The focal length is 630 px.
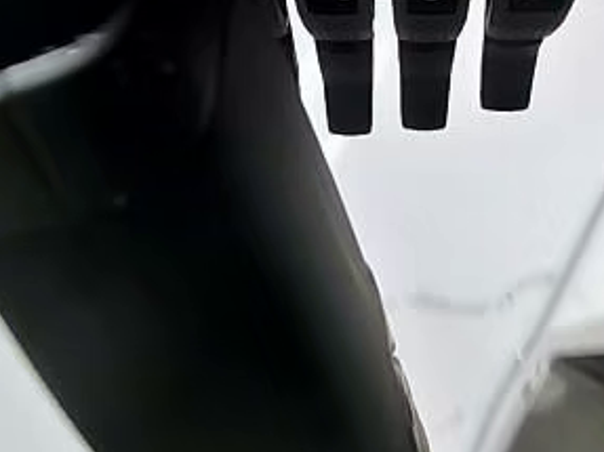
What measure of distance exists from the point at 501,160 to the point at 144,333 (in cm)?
59.8

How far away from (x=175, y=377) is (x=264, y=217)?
0.018 m

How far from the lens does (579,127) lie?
1.977 ft

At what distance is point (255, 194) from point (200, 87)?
11mm

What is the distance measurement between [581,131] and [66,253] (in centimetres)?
63.0

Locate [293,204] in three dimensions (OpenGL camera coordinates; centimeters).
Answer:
(-0.1, 0.2, -6.2)

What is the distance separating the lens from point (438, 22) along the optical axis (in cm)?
12.3

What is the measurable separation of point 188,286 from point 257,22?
0.081ft

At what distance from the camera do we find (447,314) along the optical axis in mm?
602

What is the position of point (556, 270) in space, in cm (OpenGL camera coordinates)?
(24.4, -4.3, -58.7)

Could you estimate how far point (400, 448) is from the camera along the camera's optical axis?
8.3cm

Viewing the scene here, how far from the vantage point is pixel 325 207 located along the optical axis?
6.8cm

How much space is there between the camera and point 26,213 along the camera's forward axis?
54mm

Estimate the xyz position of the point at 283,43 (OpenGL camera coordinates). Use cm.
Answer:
(-0.2, 1.9, -6.3)

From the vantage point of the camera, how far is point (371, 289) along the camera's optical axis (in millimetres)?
84

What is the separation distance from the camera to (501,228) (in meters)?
0.604

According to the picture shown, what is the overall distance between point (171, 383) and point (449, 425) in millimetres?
570

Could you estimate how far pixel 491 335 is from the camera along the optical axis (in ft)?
1.940
